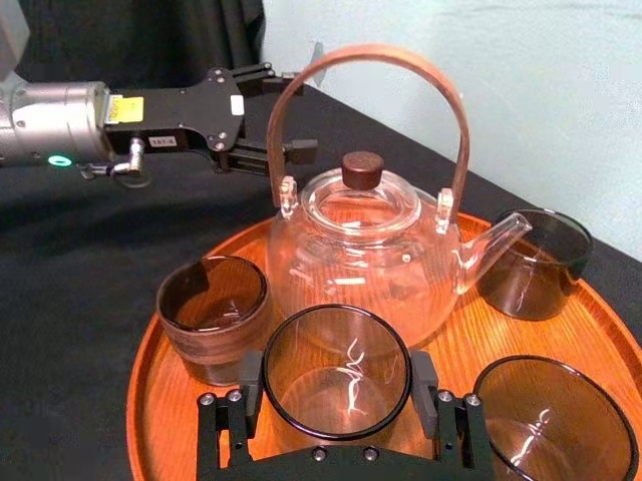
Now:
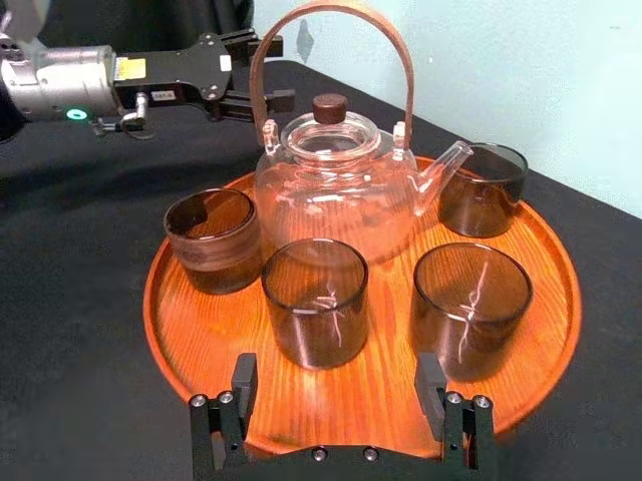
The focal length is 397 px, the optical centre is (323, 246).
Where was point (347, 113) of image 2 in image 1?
[382, 175]
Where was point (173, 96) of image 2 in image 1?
[174, 142]
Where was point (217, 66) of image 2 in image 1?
[227, 109]
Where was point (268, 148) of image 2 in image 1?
[284, 209]
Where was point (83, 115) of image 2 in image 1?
[68, 162]
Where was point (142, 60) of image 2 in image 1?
[140, 99]
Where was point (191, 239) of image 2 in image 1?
[188, 331]
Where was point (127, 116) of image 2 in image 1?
[119, 167]
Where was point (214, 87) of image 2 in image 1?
[222, 135]
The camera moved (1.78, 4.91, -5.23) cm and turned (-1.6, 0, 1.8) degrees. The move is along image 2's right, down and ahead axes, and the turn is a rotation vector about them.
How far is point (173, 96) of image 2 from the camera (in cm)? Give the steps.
Match in image 1: (174, 142)
Lens distortion: small
With the camera's turn undone = (174, 142) rotated by (1.6, 0, -1.8) degrees = (169, 135)
Shift in y = 135 − 96 = 39 px
Pixels from centre = 135 − 246 = -111 px
Depth = (focal length × move down − pixels from centre × move ahead) / shift = (397 × 4.91 − (-111) × (-5.23)) / 39 = (1949.27 − 580.53) / 39 = 1368.74 / 39 = 35.1 cm
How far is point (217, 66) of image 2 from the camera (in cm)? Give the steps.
Match in image 1: (227, 109)
Lens distortion: small
With the camera's turn undone = (227, 109) rotated by (1.6, 0, -1.8) degrees = (222, 100)
Shift in y = 100 − 66 = 34 px
Pixels from centre = 100 − 246 = -146 px
Depth = (focal length × move down − pixels from centre × move ahead) / shift = (397 × 4.91 − (-146) × (-5.23)) / 34 = (1949.27 − 763.58) / 34 = 1185.69 / 34 = 34.9 cm
